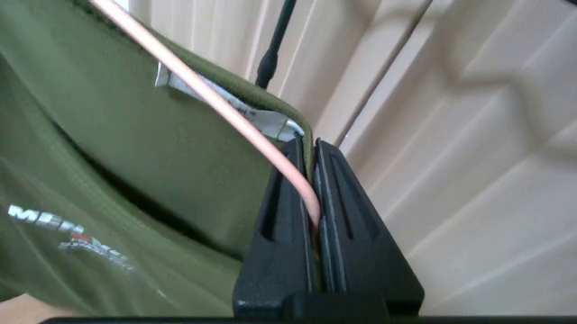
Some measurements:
[request] Let me know the depth of the spot at 507,309. Answer in centimetres. A rough figure will do. Say it as you would aloud.
[reply] fifty-seven centimetres
